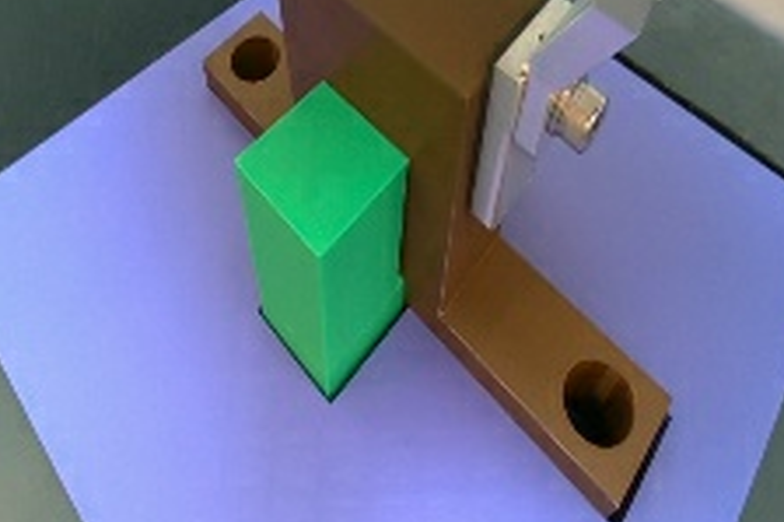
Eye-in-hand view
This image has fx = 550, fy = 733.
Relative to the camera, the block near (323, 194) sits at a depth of 128 mm.
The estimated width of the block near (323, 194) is 40 mm.
